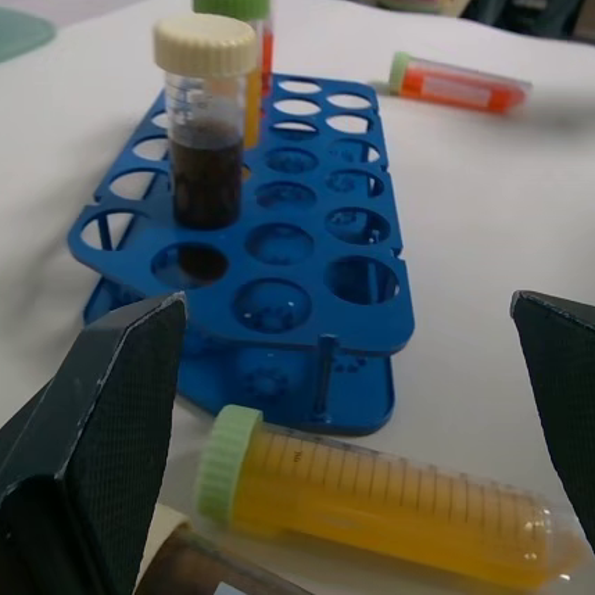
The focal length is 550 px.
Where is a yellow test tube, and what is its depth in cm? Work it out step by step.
Pixel: (271, 480)
Edges: (379, 552), (406, 461)
Size in pixels = sqrt((406 - 379)^2 + (552 - 461)^2) = 95 px
True size: about 2.7 cm
Distance from the camera = focal length * true size / size in pixels = 550 * 2.7 / 95 = 15.6 cm
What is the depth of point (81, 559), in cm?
6.2
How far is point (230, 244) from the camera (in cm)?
20.9
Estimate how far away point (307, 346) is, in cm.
17.5
